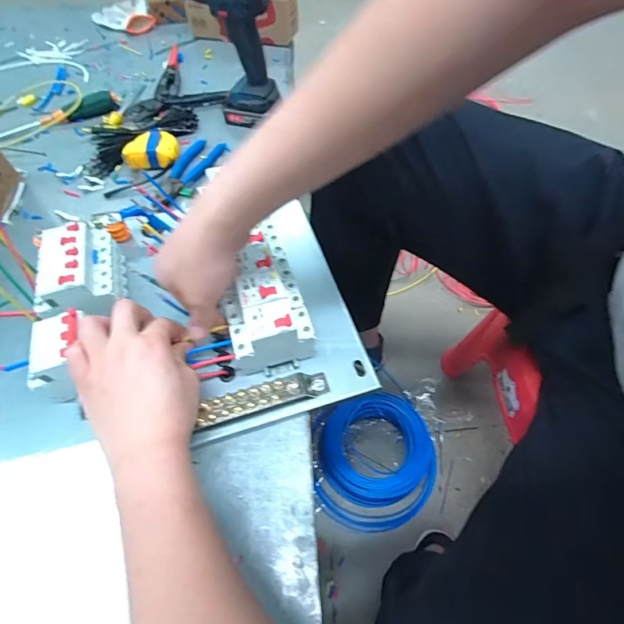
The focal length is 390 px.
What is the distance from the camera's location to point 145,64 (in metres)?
0.868

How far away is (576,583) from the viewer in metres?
0.289

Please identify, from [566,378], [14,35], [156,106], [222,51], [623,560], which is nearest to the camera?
[623,560]

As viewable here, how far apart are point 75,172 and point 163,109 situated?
0.210 meters

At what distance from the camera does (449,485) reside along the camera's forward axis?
30.23 inches

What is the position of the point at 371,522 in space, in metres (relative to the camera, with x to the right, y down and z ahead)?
(0.112, 0.393, 0.736)

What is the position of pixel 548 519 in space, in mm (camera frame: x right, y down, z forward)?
(195, 172, 327)

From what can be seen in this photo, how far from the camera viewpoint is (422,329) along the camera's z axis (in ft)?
3.227

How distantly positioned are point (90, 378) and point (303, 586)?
24.5cm

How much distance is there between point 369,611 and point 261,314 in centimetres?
60.7

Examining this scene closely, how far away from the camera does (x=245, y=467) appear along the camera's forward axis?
0.377 metres

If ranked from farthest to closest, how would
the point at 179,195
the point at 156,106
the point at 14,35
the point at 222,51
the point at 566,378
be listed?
the point at 14,35 → the point at 222,51 → the point at 156,106 → the point at 179,195 → the point at 566,378

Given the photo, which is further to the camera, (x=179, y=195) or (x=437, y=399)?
(x=437, y=399)

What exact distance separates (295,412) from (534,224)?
350 mm

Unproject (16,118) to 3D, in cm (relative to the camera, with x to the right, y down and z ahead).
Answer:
(-56.0, -36.8, 75.0)

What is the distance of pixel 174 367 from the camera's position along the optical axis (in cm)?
34.2

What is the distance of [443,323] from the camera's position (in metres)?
0.993

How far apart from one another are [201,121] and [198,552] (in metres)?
0.682

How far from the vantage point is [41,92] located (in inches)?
30.78

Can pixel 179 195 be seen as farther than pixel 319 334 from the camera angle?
Yes

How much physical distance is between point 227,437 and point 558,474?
0.998 feet

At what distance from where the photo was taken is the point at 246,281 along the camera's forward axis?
390mm

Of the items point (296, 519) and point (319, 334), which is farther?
point (319, 334)
